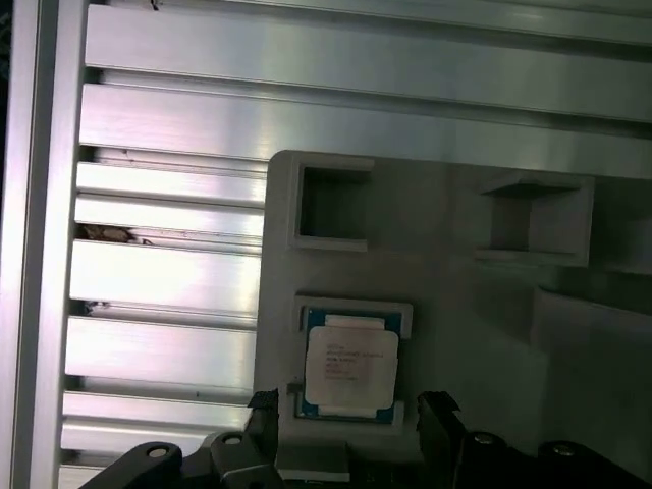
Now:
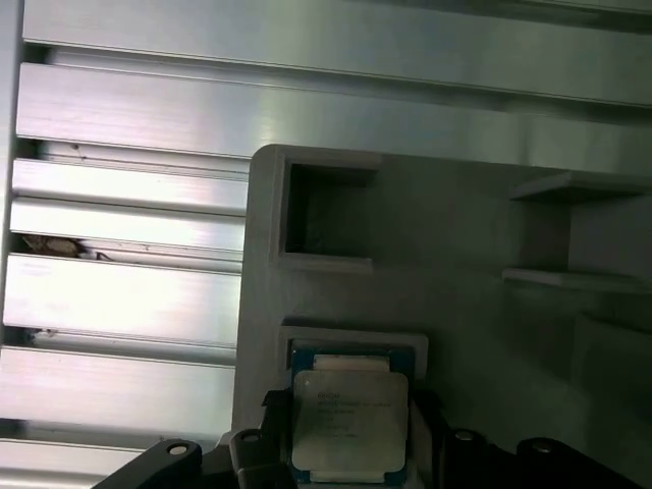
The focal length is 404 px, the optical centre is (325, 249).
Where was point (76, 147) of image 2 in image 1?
[126, 152]
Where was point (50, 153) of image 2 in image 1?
[104, 157]
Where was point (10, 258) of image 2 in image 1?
[74, 244]
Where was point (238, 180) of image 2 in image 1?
[258, 178]
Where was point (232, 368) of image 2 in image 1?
[254, 332]
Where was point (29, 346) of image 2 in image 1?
[88, 316]
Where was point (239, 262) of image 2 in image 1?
[260, 245]
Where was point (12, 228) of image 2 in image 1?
[76, 219]
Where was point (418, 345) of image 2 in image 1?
[404, 312]
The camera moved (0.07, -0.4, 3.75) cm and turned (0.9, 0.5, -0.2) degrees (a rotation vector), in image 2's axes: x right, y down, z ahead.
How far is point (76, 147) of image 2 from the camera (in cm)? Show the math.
Same point in image 1: (126, 152)
Lens distortion: small
Corrected for the turn = (126, 152) rotated by (-0.9, -0.5, 0.2) degrees = (123, 158)
Shift in x = 123 − 76 = 47 px
Pixels from centre = 123 − 325 = -202 px
Depth = (focal length × move right − pixels from centre × move ahead) / shift = (404 × 0.07 − (-202) × 3.75) / 47 = (28.28 − (-757.5)) / 47 = 785.78 / 47 = 16.7 cm
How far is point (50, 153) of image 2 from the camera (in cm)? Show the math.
Same point in image 1: (104, 157)
Lens distortion: small
Corrected for the turn = (104, 157) rotated by (-0.9, -0.5, 0.2) degrees = (100, 162)
Shift in x = 100 − 50 = 50 px
Pixels from centre = 100 − 325 = -225 px
Depth = (focal length × move right − pixels from centre × move ahead) / shift = (404 × 0.07 − (-225) × 3.75) / 50 = (28.28 − (-843.75)) / 50 = 872.03 / 50 = 17.4 cm
